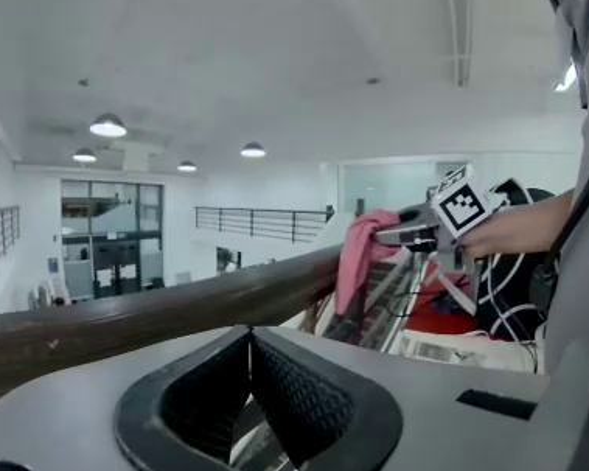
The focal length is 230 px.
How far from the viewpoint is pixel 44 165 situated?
3.972 meters

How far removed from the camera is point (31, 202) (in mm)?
4008

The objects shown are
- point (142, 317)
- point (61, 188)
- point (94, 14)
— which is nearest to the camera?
point (142, 317)

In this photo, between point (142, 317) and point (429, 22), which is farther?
point (429, 22)

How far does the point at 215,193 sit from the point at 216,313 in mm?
8373

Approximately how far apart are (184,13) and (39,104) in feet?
13.870

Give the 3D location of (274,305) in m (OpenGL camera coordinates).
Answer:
(-0.027, -0.102, -0.337)

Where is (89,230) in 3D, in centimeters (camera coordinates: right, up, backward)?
(-642.0, 1.5, -573.6)

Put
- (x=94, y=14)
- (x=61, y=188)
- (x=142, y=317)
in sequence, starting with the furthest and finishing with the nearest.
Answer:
(x=61, y=188) > (x=94, y=14) > (x=142, y=317)

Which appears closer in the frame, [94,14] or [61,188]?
[94,14]

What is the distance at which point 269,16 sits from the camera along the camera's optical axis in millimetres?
2367

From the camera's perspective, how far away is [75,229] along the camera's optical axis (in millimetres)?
5343

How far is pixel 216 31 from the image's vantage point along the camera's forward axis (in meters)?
2.539

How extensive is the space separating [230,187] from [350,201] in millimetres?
3918

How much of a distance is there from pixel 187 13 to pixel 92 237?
23.080 ft

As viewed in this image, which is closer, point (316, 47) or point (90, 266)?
point (316, 47)

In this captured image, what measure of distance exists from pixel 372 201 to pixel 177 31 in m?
5.619

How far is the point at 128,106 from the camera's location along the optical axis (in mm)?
4060

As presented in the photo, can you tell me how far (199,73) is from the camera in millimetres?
3467

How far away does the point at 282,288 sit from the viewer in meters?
0.351

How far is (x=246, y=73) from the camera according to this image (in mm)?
3640

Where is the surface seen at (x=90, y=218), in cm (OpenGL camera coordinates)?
(-640.0, 42.6, -575.8)

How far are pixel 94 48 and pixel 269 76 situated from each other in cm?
310.9
